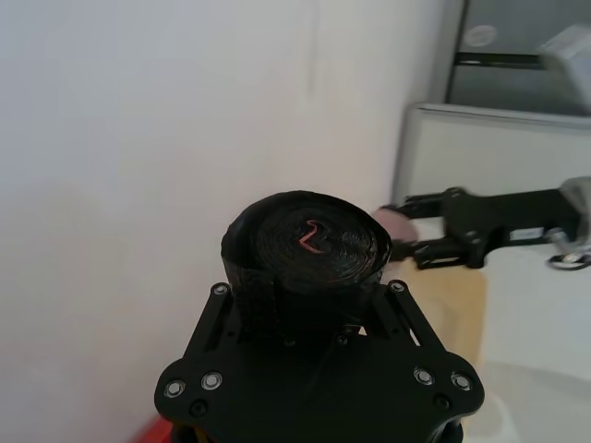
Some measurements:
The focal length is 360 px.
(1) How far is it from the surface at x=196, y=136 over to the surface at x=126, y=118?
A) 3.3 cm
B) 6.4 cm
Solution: B
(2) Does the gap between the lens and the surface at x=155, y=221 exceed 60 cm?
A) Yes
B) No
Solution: B
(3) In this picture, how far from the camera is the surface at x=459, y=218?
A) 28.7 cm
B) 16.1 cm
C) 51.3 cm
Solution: A
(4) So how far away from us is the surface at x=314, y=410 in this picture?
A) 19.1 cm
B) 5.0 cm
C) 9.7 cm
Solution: C
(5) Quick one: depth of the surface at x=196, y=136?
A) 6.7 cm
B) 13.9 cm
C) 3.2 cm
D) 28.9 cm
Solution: D
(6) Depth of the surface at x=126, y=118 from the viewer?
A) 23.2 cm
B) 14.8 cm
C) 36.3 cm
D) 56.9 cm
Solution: A
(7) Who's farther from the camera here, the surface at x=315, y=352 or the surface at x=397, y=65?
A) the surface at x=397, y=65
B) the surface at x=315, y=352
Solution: A
